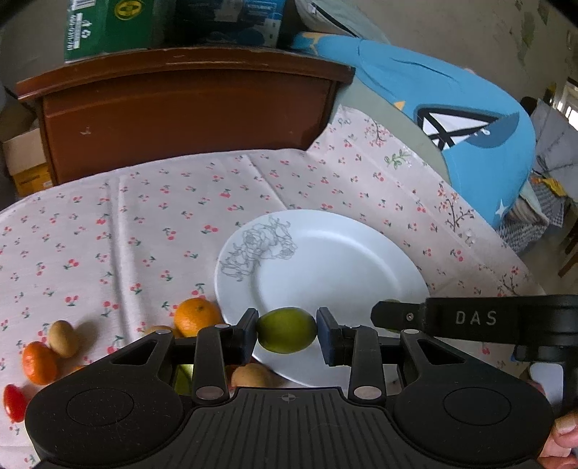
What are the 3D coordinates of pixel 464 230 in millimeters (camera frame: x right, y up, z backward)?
(212, 23, -277)

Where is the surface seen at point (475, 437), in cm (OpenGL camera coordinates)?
(4.0, -4.1, -3.7)

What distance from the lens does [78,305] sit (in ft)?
0.58

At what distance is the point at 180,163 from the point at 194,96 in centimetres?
9.7

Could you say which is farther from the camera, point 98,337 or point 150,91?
point 150,91

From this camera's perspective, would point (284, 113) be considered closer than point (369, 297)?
No

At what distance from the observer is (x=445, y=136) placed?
0.27m

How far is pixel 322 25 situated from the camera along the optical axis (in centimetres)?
39.0

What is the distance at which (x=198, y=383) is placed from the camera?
0.211ft

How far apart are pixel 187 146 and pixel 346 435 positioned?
39.7 cm

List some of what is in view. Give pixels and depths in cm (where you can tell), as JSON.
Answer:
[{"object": "white plate", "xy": [335, 260], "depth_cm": 27.4}, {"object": "cherry-print tablecloth", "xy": [144, 224], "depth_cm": 26.0}, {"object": "tan oval fruit", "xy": [64, 338]}, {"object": "brown wooden cabinet", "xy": [188, 108], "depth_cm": 31.2}, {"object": "green carton", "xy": [105, 28]}, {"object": "round green fruit", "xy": [287, 329], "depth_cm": 13.5}]

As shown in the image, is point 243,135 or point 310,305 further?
point 243,135

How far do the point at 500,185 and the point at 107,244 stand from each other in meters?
0.43

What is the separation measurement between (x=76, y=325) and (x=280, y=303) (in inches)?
7.07

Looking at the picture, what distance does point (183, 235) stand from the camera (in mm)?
263

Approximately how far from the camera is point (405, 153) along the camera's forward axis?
32.5 centimetres

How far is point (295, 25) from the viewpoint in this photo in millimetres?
460

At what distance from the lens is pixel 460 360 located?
0.07m
